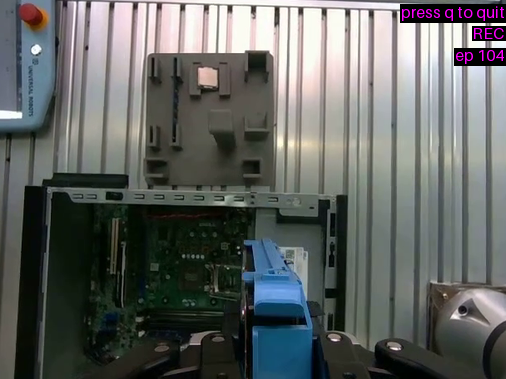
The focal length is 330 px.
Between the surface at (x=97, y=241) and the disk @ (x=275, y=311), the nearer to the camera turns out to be the disk @ (x=275, y=311).
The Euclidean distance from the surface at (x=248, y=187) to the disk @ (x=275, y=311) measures 42 cm.
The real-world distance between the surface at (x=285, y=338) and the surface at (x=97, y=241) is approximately 47 cm.
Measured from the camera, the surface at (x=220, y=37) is 55 cm away.
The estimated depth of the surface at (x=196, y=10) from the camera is 56 cm.
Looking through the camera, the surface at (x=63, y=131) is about 54 cm away.
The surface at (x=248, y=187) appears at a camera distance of 54 cm.
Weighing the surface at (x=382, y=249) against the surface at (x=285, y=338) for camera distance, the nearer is the surface at (x=285, y=338).
